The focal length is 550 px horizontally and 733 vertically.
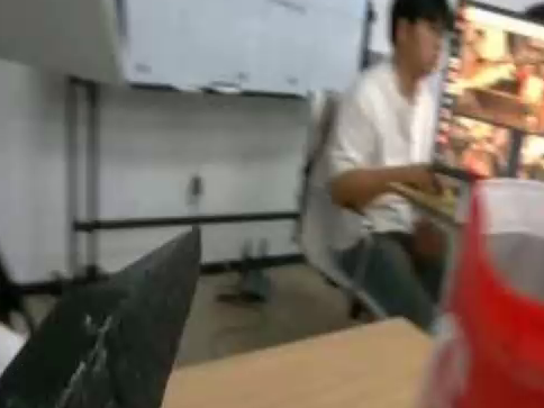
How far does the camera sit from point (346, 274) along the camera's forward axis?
2.030 metres

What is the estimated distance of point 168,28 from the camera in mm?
2771

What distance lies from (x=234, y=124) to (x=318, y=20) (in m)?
0.648

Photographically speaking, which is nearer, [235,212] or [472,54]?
[472,54]

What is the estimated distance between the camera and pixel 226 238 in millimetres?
3264

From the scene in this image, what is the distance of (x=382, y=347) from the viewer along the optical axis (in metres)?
0.849

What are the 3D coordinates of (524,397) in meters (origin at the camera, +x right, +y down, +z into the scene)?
(0.092, 0.053, 0.183)

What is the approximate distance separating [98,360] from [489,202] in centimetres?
26.3

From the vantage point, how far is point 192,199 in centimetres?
316.8

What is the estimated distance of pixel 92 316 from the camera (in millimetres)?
99

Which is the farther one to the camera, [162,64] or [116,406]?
[162,64]

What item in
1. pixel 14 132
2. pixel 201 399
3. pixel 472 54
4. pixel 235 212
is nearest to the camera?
pixel 201 399

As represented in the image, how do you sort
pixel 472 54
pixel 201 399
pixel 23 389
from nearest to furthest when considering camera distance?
pixel 23 389 → pixel 201 399 → pixel 472 54

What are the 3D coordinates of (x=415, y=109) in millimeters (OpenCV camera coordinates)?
(570, -282, 2123)

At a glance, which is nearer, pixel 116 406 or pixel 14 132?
pixel 116 406

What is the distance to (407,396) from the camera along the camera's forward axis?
73.1cm

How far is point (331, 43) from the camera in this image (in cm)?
323.0

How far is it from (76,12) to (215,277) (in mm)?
1845

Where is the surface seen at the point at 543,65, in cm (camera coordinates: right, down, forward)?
(72.4, -28.2, 138.1)

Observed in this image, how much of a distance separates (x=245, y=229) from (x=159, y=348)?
321.0cm

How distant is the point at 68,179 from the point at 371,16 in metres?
1.800

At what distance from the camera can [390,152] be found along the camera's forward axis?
2.031 metres

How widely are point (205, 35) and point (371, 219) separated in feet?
4.301
